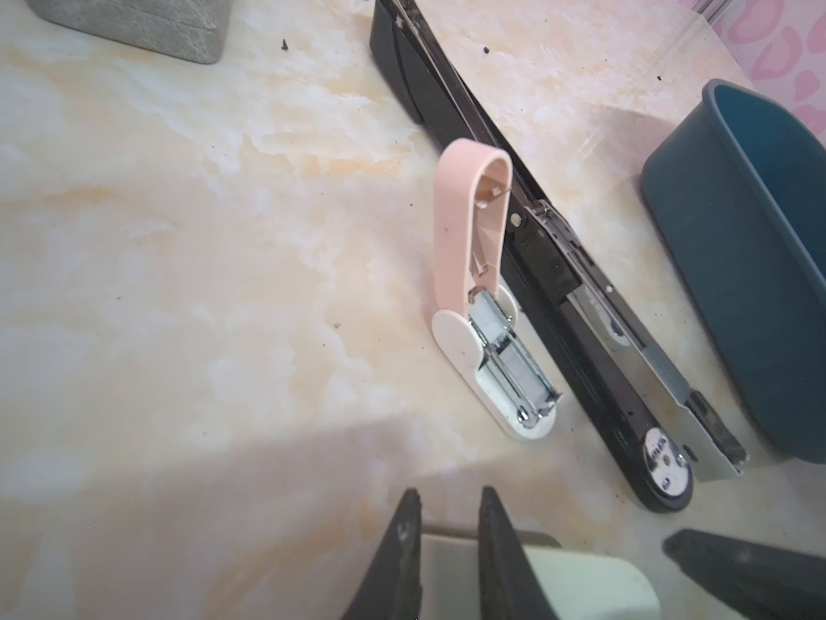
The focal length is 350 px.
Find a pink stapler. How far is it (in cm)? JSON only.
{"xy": [475, 317], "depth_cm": 14.0}
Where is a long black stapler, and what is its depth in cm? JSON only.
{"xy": [602, 347], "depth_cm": 16.3}
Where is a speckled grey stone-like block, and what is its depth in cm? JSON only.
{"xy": [179, 29], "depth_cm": 14.4}
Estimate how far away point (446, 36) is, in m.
0.248
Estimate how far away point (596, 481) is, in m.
0.156
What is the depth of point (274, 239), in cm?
14.1
